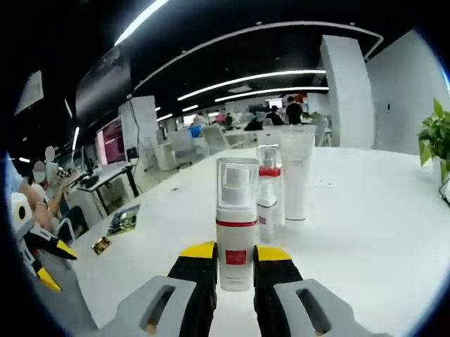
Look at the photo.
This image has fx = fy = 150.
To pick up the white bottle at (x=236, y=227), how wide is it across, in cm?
Around 2.6 cm across.
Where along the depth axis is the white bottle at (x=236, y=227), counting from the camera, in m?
The camera is 0.093 m from the white bottle at (x=236, y=227).
